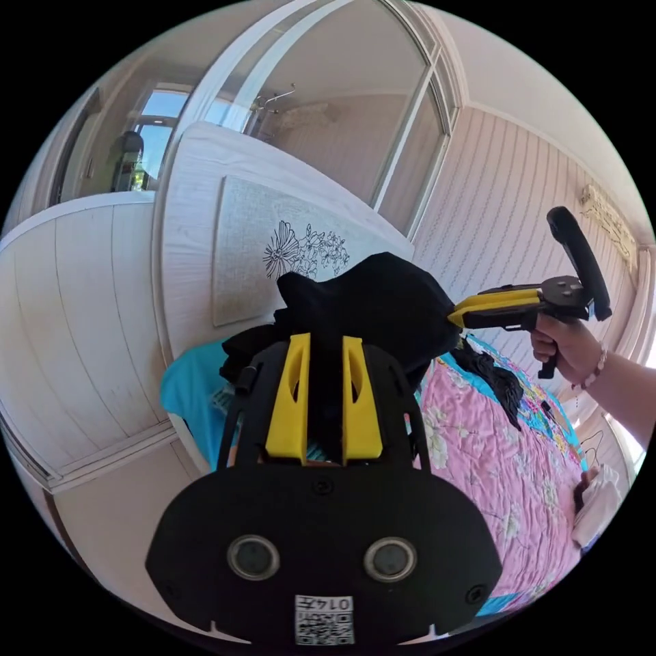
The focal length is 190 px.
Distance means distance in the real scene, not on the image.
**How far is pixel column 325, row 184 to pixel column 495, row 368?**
1.73m

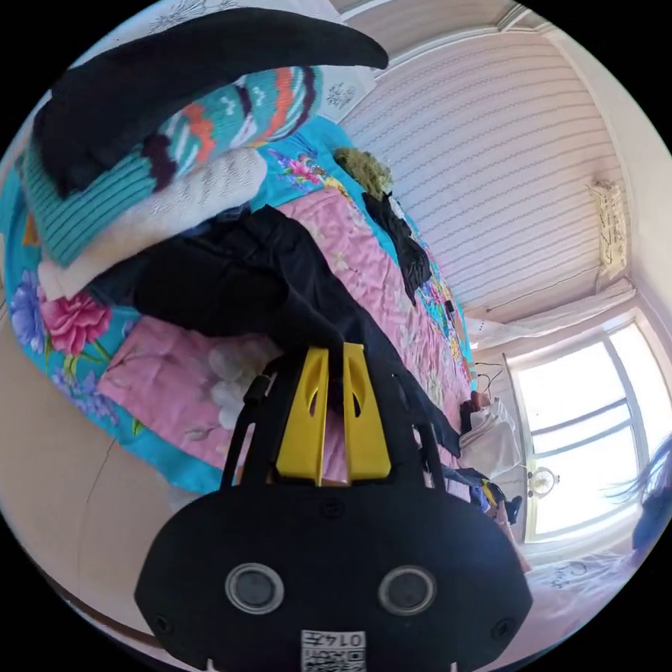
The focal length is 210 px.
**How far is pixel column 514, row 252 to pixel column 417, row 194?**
1.33m

